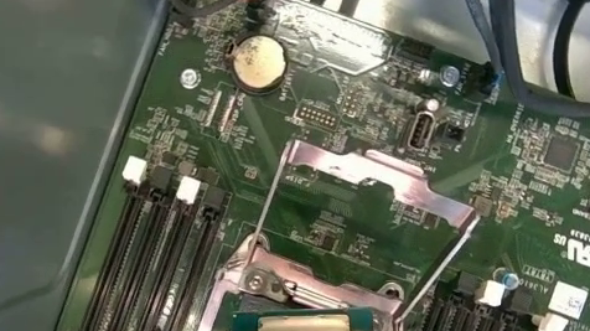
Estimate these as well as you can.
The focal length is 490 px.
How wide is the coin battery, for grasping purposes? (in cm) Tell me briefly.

Around 2.0 cm across.

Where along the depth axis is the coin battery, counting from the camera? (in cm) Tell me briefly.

18.8 cm, roughly.

